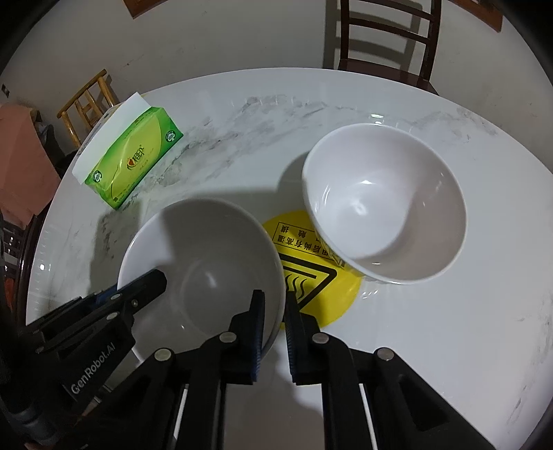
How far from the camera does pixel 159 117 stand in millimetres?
195

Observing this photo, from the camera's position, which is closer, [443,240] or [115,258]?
[443,240]

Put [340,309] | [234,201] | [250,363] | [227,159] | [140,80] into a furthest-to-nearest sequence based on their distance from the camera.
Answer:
[140,80]
[227,159]
[234,201]
[340,309]
[250,363]

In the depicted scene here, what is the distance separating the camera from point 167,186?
21.9 centimetres

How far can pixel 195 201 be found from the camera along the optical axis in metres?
0.13

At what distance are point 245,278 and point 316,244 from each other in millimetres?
62

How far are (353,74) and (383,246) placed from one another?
11.42 inches

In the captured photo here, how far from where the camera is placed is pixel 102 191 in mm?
187

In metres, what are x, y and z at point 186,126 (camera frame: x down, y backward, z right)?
(-0.161, -0.254, -0.124)

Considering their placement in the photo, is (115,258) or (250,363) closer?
(250,363)

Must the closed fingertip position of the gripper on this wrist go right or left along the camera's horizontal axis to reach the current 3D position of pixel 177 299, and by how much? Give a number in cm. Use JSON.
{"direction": "left", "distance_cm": 7.8}

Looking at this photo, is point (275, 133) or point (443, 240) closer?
point (443, 240)

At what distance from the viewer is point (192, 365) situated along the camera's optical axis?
0.207 feet

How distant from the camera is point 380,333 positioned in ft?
0.45

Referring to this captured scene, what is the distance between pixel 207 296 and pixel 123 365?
0.464ft

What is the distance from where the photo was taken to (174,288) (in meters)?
0.15

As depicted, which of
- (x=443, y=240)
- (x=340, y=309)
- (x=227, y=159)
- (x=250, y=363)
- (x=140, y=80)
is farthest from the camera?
(x=140, y=80)

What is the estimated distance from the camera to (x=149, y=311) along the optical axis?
131mm

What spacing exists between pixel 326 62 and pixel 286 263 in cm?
91.8

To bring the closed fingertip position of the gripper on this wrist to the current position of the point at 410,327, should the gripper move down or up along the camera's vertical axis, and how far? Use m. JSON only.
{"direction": "down", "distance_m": 0.034}

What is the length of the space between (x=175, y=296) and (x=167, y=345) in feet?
0.14

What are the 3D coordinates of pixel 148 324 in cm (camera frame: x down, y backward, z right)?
(6.0, -12.4, -8.9)

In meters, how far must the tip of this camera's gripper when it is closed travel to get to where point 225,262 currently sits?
0.05

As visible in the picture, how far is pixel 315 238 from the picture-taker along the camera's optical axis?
171mm

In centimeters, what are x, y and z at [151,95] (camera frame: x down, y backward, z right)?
(-31.9, -33.3, -26.8)

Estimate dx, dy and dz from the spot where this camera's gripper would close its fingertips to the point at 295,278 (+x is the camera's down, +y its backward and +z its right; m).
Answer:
(-0.006, -0.034, 0.016)

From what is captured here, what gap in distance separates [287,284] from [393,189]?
0.12 meters
